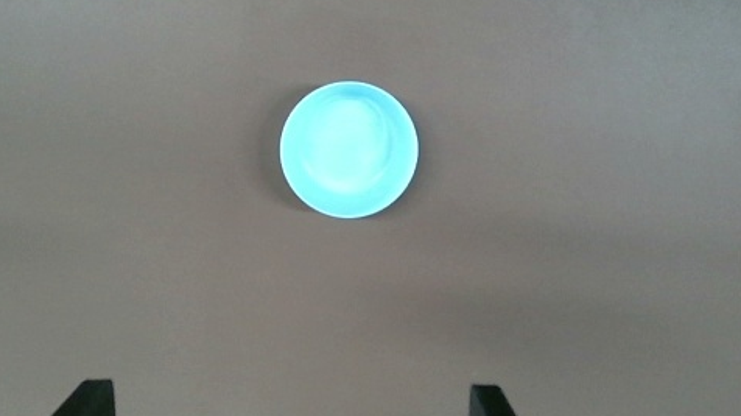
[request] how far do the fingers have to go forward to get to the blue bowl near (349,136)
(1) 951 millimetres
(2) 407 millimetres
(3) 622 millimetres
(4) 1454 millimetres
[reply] (2)
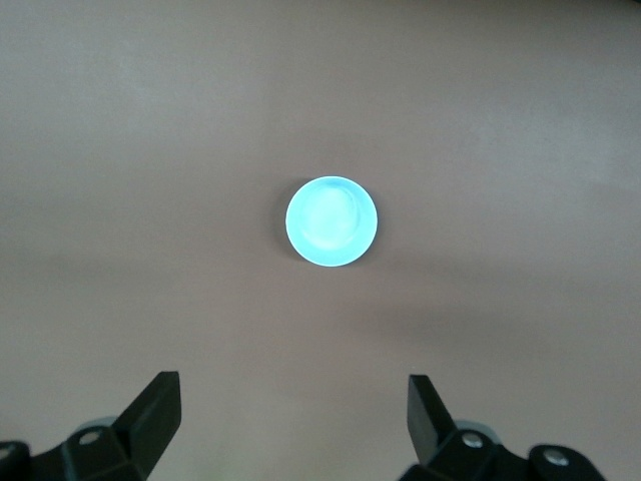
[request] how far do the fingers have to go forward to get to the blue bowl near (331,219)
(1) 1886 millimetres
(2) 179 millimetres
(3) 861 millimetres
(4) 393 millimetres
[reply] (4)
